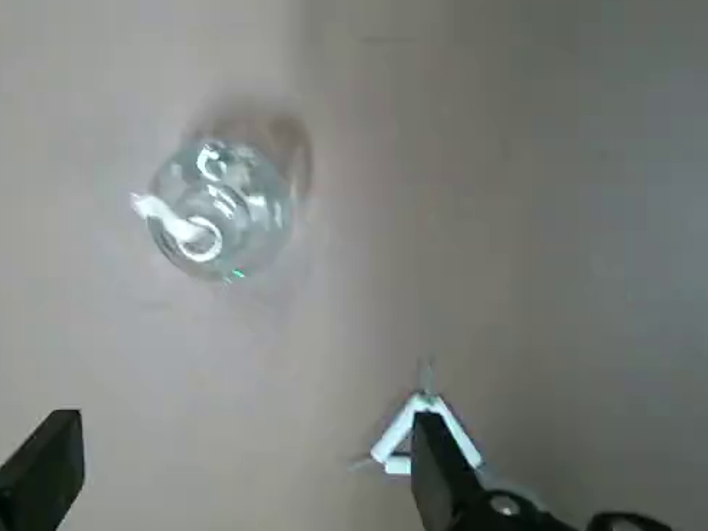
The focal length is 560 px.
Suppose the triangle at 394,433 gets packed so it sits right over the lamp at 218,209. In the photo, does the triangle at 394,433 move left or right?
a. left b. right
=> a. left
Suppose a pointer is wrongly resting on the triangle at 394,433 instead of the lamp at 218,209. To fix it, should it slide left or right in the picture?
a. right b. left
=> b. left
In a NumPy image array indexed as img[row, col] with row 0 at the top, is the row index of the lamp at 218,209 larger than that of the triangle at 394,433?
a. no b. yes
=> a. no
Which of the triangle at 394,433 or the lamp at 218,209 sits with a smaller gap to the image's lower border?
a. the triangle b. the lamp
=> a. the triangle
